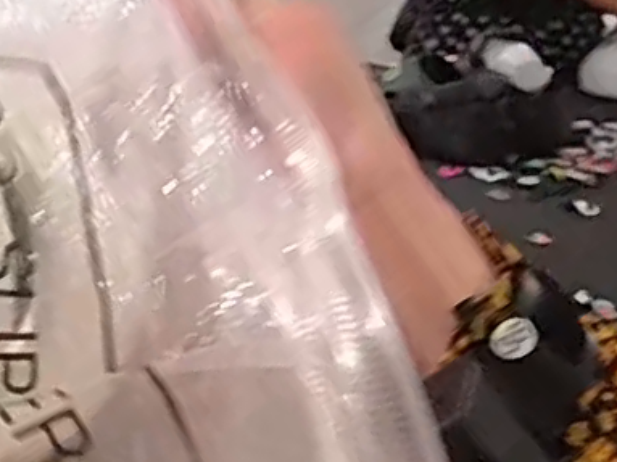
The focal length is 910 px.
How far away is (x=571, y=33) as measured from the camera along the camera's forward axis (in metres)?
1.501

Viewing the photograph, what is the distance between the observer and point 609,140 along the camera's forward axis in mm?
1263

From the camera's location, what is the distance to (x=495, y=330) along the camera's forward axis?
273 mm

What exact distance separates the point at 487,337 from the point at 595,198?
0.874m

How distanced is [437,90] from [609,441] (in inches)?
36.31

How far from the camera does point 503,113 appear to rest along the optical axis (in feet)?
3.907

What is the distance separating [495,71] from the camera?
1207 mm

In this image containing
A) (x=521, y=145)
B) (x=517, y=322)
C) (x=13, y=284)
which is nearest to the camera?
(x=13, y=284)

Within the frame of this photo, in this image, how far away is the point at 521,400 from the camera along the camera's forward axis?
28.1cm

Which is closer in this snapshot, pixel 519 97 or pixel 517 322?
pixel 517 322

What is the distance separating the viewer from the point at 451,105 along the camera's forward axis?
3.838ft

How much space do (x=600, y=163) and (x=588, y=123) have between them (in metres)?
0.140

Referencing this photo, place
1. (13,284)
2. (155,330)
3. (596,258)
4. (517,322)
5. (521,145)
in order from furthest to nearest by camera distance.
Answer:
(521,145) > (596,258) > (517,322) > (155,330) > (13,284)

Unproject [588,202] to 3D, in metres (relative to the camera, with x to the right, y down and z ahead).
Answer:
(0.334, -0.036, 1.056)

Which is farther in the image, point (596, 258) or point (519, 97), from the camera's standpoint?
point (519, 97)

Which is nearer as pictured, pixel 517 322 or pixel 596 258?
pixel 517 322

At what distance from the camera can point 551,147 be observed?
4.092 ft

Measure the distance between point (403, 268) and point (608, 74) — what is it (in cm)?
136.8

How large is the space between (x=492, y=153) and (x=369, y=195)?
0.942m

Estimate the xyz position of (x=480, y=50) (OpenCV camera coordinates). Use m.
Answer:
(0.231, -0.241, 1.216)

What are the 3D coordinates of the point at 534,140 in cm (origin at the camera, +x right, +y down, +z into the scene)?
(30.9, -12.5, 123.1)

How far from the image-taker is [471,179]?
110.7 centimetres

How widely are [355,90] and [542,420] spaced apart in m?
0.121
